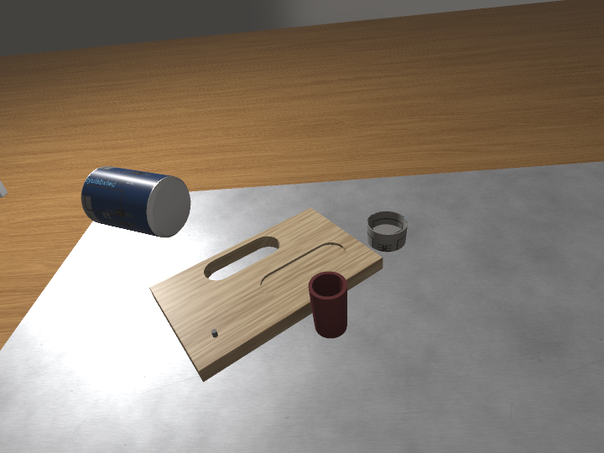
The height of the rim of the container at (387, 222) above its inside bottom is 18mm.
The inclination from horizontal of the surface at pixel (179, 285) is 0°.
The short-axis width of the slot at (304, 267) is 34mm.
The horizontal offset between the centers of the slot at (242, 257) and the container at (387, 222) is 159mm.
